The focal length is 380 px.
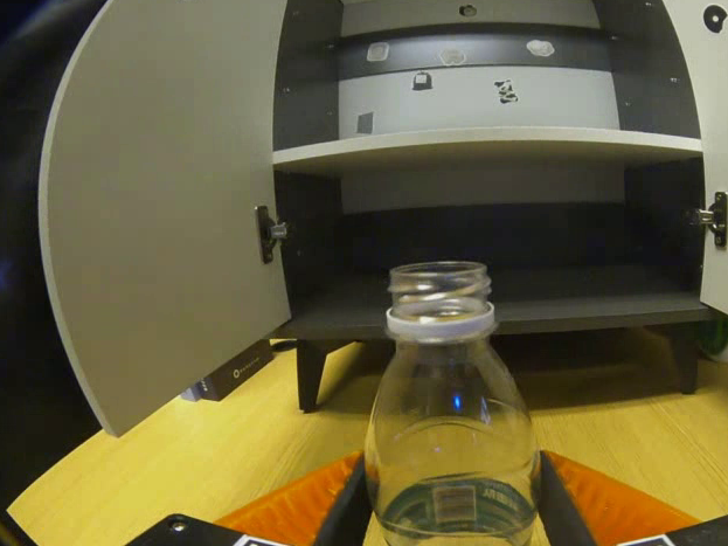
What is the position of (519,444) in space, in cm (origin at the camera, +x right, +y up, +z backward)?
(4.8, -6.4, -10.1)

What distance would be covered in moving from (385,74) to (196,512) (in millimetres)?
743

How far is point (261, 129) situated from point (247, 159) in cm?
4.7

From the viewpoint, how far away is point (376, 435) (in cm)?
11.5

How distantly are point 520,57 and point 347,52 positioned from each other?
310mm

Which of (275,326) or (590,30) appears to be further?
(590,30)

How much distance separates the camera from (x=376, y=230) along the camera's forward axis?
0.608m

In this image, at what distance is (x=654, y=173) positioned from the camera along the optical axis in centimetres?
37.6

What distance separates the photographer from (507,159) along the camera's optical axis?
43.5 centimetres

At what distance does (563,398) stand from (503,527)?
0.346m

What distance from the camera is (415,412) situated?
0.351ft

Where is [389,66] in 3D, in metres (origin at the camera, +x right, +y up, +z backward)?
(0.021, 0.419, -0.574)

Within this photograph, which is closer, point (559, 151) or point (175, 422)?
point (559, 151)

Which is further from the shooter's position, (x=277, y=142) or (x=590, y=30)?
(x=590, y=30)

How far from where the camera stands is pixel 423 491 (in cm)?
9.8

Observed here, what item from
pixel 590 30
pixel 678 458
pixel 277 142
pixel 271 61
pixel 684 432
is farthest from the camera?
pixel 590 30

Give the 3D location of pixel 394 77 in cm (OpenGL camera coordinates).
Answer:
(3.1, 39.0, -57.7)

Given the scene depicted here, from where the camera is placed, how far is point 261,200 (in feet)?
1.156

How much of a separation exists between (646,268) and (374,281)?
1.346ft

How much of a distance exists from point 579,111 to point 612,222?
23.0 cm

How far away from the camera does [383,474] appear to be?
0.109 metres

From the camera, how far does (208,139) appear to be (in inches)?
10.62

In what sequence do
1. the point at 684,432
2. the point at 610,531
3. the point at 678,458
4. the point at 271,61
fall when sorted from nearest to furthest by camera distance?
1. the point at 610,531
2. the point at 678,458
3. the point at 684,432
4. the point at 271,61
